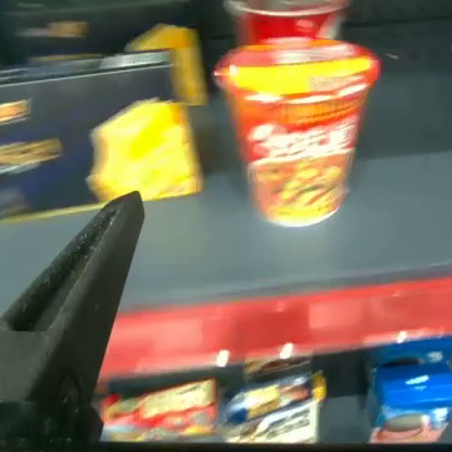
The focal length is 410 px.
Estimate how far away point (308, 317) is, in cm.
26.7
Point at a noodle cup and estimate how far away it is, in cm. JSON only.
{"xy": [296, 86], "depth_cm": 22.9}
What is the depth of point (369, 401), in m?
0.55
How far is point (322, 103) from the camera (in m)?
0.22
